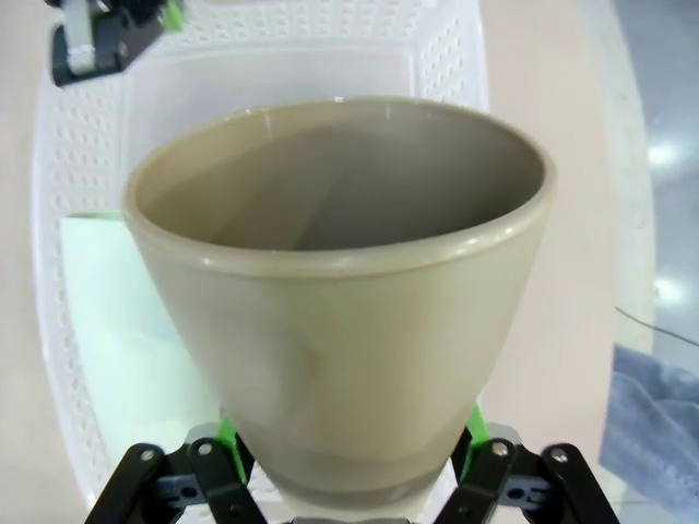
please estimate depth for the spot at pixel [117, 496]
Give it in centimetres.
7.3 centimeters.
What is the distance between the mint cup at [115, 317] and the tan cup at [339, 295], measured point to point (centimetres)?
12.9 centimeters.
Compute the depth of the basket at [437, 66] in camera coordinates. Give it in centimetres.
19.4 centimeters.
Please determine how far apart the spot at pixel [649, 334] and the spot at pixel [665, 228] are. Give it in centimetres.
41.5 centimeters.
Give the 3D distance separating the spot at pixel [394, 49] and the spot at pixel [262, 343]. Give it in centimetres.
24.3 centimeters.
